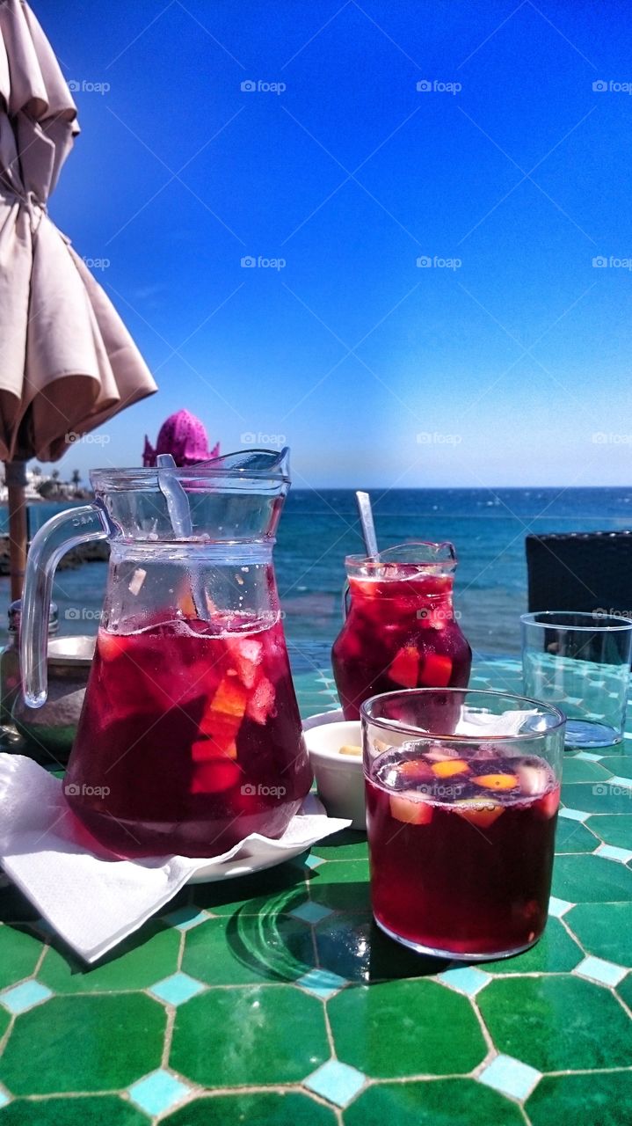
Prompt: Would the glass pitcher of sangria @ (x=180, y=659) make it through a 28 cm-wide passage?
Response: Yes.

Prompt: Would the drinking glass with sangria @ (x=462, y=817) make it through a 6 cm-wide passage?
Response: No.

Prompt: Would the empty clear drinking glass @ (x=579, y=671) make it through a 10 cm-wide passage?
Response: Yes.

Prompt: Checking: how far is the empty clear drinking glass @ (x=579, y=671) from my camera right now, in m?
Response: Approximately 0.709 m.

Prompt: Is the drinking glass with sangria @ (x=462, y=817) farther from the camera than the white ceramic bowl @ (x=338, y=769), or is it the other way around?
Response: The white ceramic bowl.

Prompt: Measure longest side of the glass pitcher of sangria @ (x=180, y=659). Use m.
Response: Approximately 0.189 m.

